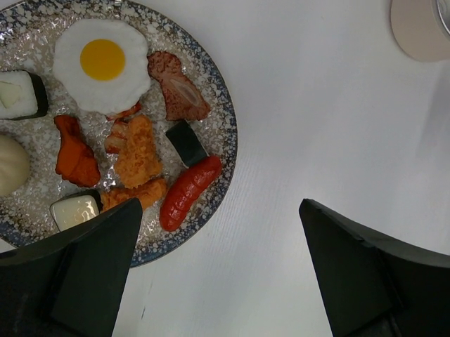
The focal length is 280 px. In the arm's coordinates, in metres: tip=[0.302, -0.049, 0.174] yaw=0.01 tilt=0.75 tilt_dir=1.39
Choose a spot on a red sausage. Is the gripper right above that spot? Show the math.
Red sausage: pixel (194, 180)
Spot straight below the gripper: (201, 173)
Gap right in the picture ≈ -0.007 m
Gap up in the picture ≈ -0.008 m
Picture right, in the arm's axes = (cos(yaw), sin(yaw)) = (cos(0.01), sin(0.01)) = (1.000, 0.010)
Picture up, in the arm's axes = (-sin(yaw), cos(yaw)) = (-0.010, 1.000)
Move = gap right × picture right + gap up × picture up = -0.007 × (1.000, 0.010) + (-0.008) × (-0.010, 1.000) = (-0.007, -0.008) m
Target = tip + move = (0.302, -0.049) + (-0.007, -0.008) = (0.295, -0.057) m
Length of the move = √((-0.007)² + (-0.008)²) = 0.011 m
Lined up (within 0.02 m)? 0.011 < 0.02, so yes
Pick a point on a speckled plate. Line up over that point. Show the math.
Speckled plate: pixel (31, 24)
Spot straight below the gripper: (201, 173)
Gap right in the picture ≈ -0.155 m
Gap up in the picture ≈ 0.137 m
Picture right, in the arm's axes = (cos(yaw), sin(yaw)) = (cos(0.01), sin(0.01)) = (1.000, 0.010)
Picture up, in the arm's axes = (-sin(yaw), cos(yaw)) = (-0.010, 1.000)
Move = gap right × picture right + gap up × picture up = -0.155 × (1.000, 0.010) + 0.137 × (-0.010, 1.000) = (-0.156, 0.135) m
Target = tip + move = (0.302, -0.049) + (-0.156, 0.135) = (0.146, 0.086) m
Length of the move = √((-0.156)² + 0.135²) = 0.206 m
Lined up to begin with (within 0.02 m)? 0.206 ≥ 0.02, so no
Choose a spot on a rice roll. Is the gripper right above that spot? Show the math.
Rice roll: pixel (24, 101)
Spot straight below the gripper: (201, 173)
Gap right in the picture ≈ -0.158 m
Gap up in the picture ≈ 0.066 m
Picture right, in the arm's axes = (cos(yaw), sin(yaw)) = (cos(0.01), sin(0.01)) = (1.000, 0.010)
Picture up, in the arm's axes = (-sin(yaw), cos(yaw)) = (-0.010, 1.000)
Move = gap right × picture right + gap up × picture up = -0.158 × (1.000, 0.010) + 0.066 × (-0.010, 1.000) = (-0.159, 0.064) m
Target = tip + move = (0.302, -0.049) + (-0.159, 0.064) = (0.143, 0.015) m
Length of the move = √((-0.159)² + 0.064²) = 0.171 m
Lined up (within 0.02 m)? 0.171 ≥ 0.02, so no
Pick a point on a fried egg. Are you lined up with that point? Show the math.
Fried egg: pixel (100, 61)
Spot straight below the gripper: (201, 173)
Gap right in the picture ≈ -0.092 m
Gap up in the picture ≈ 0.104 m
Picture right, in the arm's axes = (cos(yaw), sin(yaw)) = (cos(0.01), sin(0.01)) = (1.000, 0.010)
Picture up, in the arm's axes = (-sin(yaw), cos(yaw)) = (-0.010, 1.000)
Move = gap right × picture right + gap up × picture up = -0.092 × (1.000, 0.010) + 0.104 × (-0.010, 1.000) = (-0.093, 0.103) m
Target = tip + move = (0.302, -0.049) + (-0.093, 0.103) = (0.209, 0.054) m
Length of the move = √((-0.093)² + 0.103²) = 0.139 m
Lined up (within 0.02 m)? 0.139 ≥ 0.02, so no
